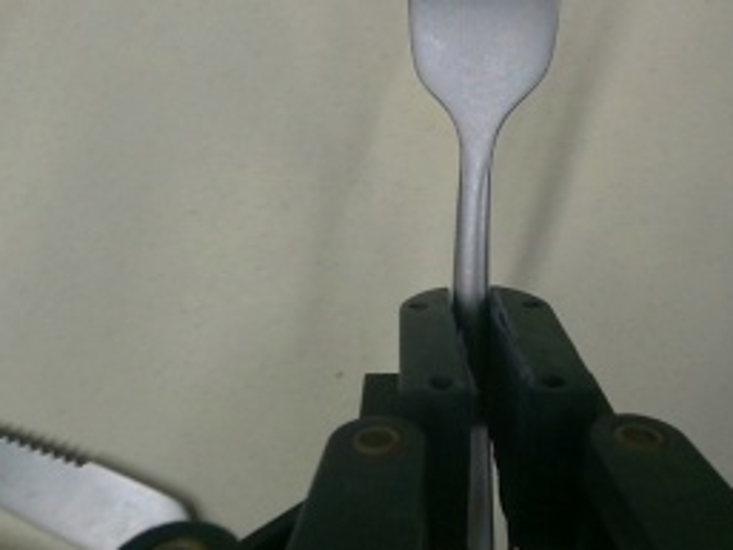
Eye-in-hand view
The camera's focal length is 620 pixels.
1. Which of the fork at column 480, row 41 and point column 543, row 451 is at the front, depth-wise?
point column 543, row 451
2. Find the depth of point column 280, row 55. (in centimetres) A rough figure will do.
16
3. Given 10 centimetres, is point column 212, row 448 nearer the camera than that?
no
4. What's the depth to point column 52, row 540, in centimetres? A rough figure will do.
16
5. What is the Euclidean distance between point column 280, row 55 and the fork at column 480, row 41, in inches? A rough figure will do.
3
